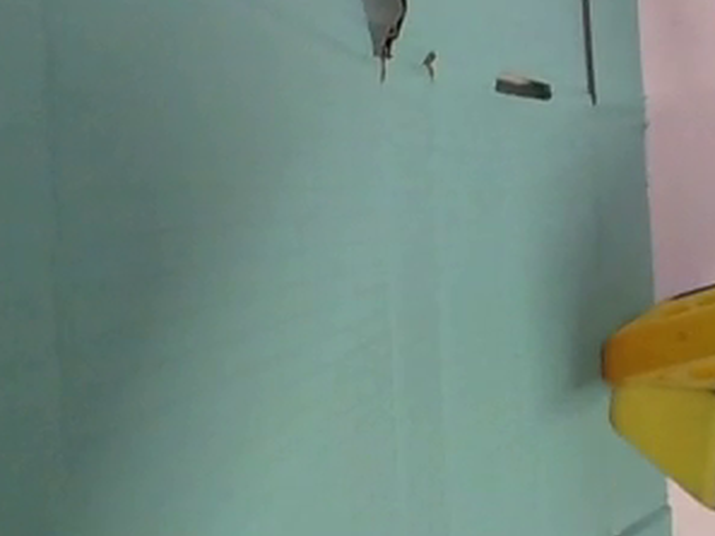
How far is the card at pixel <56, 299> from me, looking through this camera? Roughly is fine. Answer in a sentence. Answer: It's roughly 17 centimeters from the lens.
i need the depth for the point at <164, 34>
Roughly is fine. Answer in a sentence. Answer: The point at <164, 34> sits about 19 centimeters away.
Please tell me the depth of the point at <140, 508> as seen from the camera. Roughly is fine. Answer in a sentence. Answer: Its depth is about 19 centimeters.
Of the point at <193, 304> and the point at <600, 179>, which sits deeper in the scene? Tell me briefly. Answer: the point at <600, 179>
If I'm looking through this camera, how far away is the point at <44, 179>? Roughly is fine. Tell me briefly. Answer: Somewhere near 17 centimeters.
